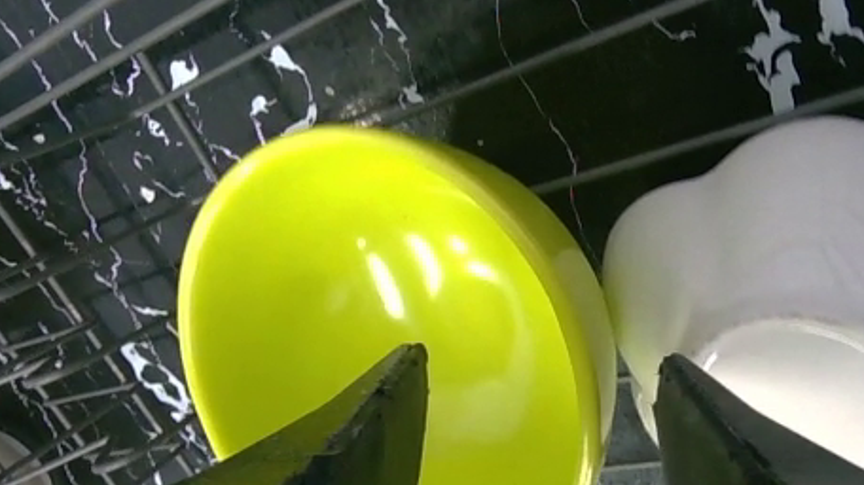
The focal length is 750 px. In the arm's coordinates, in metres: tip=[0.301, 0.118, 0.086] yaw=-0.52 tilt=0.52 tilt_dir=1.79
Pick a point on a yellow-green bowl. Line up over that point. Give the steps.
Yellow-green bowl: pixel (349, 245)
Going straight down, the gripper lands at: (595, 279)
Error right in the image ≈ -0.063 m
Error up in the image ≈ 0.005 m
Image right, in the arm's axes = (cos(yaw), sin(yaw)) = (cos(-0.52), sin(-0.52)) = (0.868, -0.497)
Image up, in the arm's axes = (-sin(yaw), cos(yaw)) = (0.497, 0.868)
Move = error right × image right + error up × image up = -0.063 × (0.868, -0.497) + 0.005 × (0.497, 0.868) = (-0.052, 0.036) m
Goal = tip + move = (0.301, 0.118) + (-0.052, 0.036) = (0.249, 0.154) m
Length of the move = √((-0.052)² + 0.036²) = 0.063 m
Lined up already (within 0.02 m)? 0.063 ≥ 0.02, so no
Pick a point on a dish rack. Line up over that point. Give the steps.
Dish rack: pixel (78, 368)
Going straight down, the gripper lands at: (595, 279)
Error right in the image ≈ -0.258 m
Error up in the image ≈ -0.112 m
Image right, in the arm's axes = (cos(yaw), sin(yaw)) = (cos(-0.52), sin(-0.52)) = (0.868, -0.497)
Image up, in the arm's axes = (-sin(yaw), cos(yaw)) = (0.497, 0.868)
Move = error right × image right + error up × image up = -0.258 × (0.868, -0.497) + (-0.112) × (0.497, 0.868) = (-0.280, 0.031) m
Goal = tip + move = (0.301, 0.118) + (-0.280, 0.031) = (0.021, 0.149) m
Length of the move = √((-0.280)² + 0.031²) = 0.282 m
Lined up already (within 0.02 m)? 0.282 ≥ 0.02, so no
